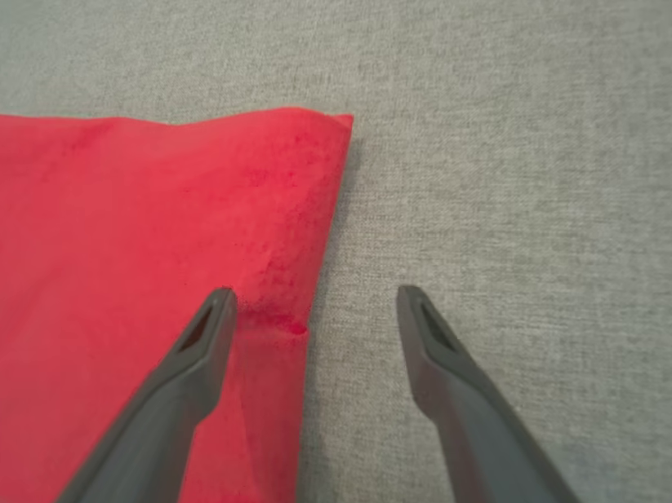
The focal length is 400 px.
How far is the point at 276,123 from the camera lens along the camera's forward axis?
12.8 centimetres

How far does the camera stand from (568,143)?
13.0 centimetres

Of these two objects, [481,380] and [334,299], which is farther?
[334,299]

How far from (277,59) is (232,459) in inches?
6.23

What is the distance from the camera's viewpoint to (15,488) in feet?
0.409

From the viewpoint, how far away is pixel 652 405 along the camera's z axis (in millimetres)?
105

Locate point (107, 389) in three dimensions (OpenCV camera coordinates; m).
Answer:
(-0.075, 0.045, 0.124)

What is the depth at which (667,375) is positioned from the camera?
106 millimetres

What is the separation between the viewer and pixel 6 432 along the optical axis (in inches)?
5.15

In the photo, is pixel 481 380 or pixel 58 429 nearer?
pixel 481 380

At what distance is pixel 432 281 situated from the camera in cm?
12.8

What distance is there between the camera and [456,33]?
156mm

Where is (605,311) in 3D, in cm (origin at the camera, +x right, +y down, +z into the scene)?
(7.3, 1.6, 11.4)

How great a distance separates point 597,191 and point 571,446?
7.2 centimetres

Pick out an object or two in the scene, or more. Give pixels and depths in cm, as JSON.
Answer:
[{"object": "garment", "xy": [104, 260], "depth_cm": 13.7}]

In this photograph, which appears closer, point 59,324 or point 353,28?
point 59,324

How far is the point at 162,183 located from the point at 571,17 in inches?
6.02

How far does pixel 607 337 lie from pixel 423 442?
5.7 centimetres
